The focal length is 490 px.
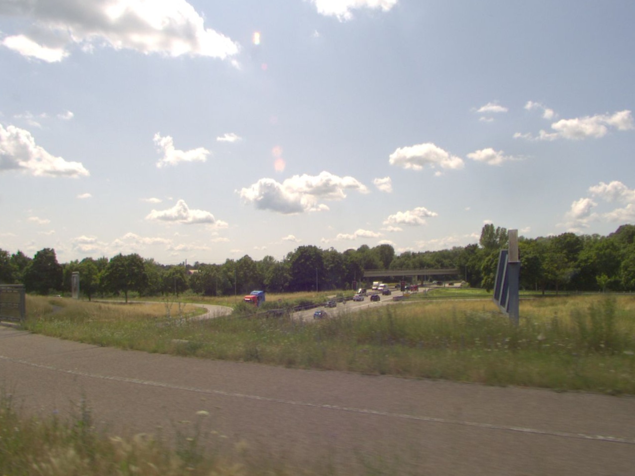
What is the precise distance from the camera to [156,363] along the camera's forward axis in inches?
293

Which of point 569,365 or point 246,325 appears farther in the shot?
point 246,325

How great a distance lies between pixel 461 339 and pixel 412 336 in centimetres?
85

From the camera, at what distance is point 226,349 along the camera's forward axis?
801cm

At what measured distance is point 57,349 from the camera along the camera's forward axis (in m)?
8.82

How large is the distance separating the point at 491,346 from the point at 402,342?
1.46 metres

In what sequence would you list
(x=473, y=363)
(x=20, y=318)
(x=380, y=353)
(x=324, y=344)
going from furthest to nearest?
(x=20, y=318)
(x=324, y=344)
(x=380, y=353)
(x=473, y=363)

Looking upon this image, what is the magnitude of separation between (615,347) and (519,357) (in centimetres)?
177

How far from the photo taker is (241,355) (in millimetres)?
7648

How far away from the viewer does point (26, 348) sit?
9.07 metres

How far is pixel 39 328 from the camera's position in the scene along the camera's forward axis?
37.3ft

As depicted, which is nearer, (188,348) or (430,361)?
(430,361)

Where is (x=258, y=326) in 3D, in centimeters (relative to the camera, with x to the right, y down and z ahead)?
(-135, 195, 1116)

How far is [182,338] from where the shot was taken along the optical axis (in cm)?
886

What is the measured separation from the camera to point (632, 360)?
7.04 metres

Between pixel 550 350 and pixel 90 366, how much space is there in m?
7.00

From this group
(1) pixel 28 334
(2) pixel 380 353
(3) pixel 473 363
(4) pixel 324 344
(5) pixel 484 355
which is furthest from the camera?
(1) pixel 28 334

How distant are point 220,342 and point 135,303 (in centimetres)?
675

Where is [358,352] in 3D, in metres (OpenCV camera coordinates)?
(0.64, 1.75, 7.72)

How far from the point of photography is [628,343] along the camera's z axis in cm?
825

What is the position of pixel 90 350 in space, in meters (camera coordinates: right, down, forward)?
(-4.11, 1.97, 8.68)

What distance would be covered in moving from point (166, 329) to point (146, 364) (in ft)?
11.6

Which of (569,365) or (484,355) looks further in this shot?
(484,355)
